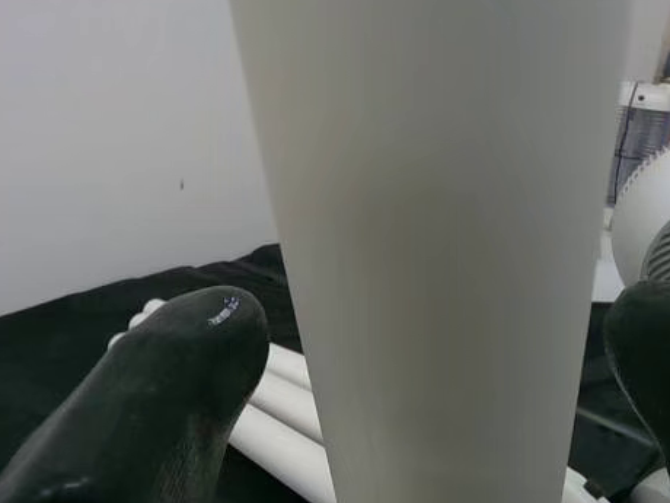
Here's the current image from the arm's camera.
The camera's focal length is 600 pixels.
<question>What's the distance to the surface at (128, 222) from the camera position?</question>
<answer>about 66.4 cm</answer>
<question>What's the z-distance of the surface at (26, 276) from the camera?</question>
<answer>about 58.1 cm</answer>
<question>what is distance of the surface at (120, 379) to the camera</question>
<answer>about 6.7 cm</answer>
<question>Is the surface at (105, 175) nearer the camera than the surface at (188, 234), or is it the reverse?</question>
<answer>the surface at (105, 175)</answer>
<question>distance camera the surface at (242, 241)</question>
<answer>about 80.5 cm</answer>
<question>Say the depth of the surface at (160, 276).</question>
<answer>about 71.2 cm</answer>
<question>What is the direct line distance between the surface at (160, 276) and the surface at (188, 234)?</question>
<answer>about 6.2 cm</answer>
<question>What is the Euclidean distance between the surface at (128, 222) and the surface at (242, 241)?</question>
<answer>about 17.5 cm</answer>
